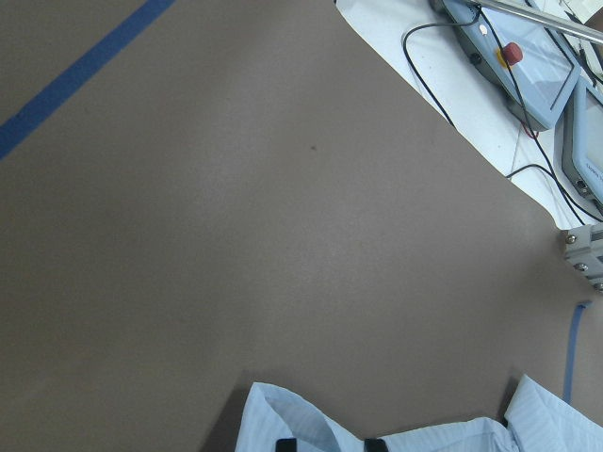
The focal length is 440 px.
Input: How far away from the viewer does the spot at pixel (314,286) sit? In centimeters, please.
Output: 24.6 centimeters
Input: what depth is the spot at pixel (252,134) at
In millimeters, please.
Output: 254 millimeters
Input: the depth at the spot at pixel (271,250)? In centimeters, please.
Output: 23.9 centimeters
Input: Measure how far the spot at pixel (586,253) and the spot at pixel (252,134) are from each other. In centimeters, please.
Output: 30.5 centimeters
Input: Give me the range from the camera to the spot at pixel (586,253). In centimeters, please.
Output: 37.2 centimeters
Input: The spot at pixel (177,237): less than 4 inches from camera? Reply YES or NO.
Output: NO
